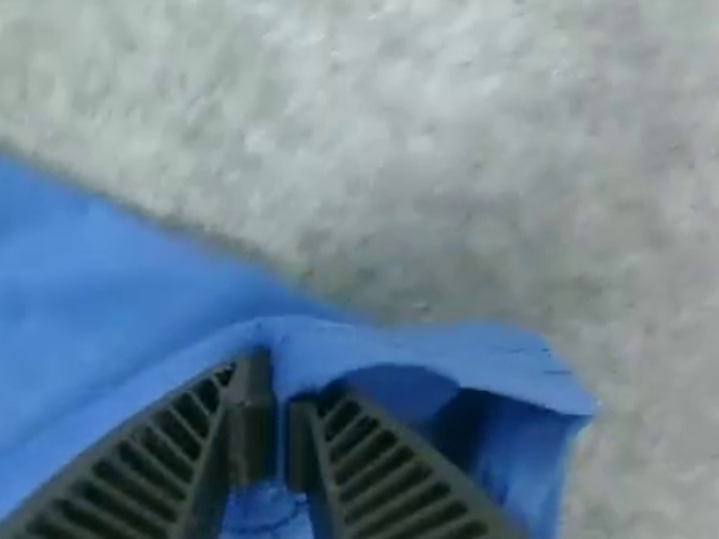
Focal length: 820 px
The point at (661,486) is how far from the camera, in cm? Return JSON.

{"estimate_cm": 25.8}

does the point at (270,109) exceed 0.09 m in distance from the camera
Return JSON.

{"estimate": true}

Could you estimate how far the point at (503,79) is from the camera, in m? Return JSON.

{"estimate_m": 0.246}

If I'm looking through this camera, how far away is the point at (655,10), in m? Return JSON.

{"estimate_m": 0.258}

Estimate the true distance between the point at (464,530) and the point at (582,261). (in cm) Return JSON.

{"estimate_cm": 17.0}

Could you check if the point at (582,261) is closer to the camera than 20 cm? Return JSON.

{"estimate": false}

